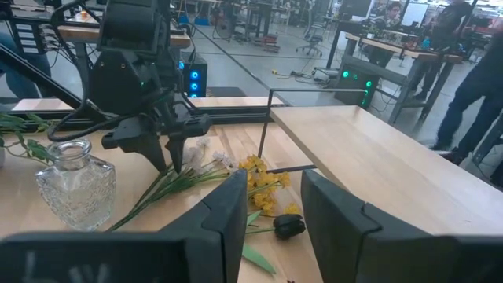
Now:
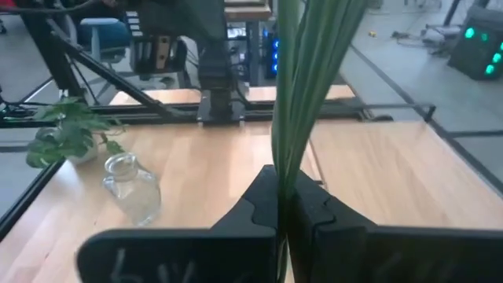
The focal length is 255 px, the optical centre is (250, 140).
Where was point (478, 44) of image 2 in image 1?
[352, 82]
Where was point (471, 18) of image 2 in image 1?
[345, 63]
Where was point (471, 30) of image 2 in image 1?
[346, 72]
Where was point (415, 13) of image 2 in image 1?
[304, 58]
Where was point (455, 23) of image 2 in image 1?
[334, 67]
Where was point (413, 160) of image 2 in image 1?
[360, 129]
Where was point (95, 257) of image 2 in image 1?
on the gripper
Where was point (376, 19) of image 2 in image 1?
[275, 60]
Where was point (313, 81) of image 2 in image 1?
moved
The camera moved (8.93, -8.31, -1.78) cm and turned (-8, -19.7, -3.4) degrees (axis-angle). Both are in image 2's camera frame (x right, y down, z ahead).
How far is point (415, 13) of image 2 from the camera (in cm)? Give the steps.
In image 1: (304, 58)
Lens distortion: small
Corrected for the turn = (304, 58) rotated by (8, 19.7, 3.4) degrees = (422, 6)
Disparity in x = 422 - 415 = 7 px, too small to triangulate
Depth by eye ~ 388.5 cm
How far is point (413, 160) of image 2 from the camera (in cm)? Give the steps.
In image 1: (360, 129)
Lens distortion: small
Corrected for the turn = (360, 129) rotated by (8, 19.7, 3.4) degrees = (493, 96)
Disparity in x = 493 - 413 = 80 px
Pixels from centre = 493 - 250 = 243 px
Depth = (focal length * move right - pixels from centre * move ahead) / disparity = (255 * 8.93 - 243 * (-1.78)) / 80 = (2277.15 - (-432.54)) / 80 = 2709.69 / 80 = 33.9 cm
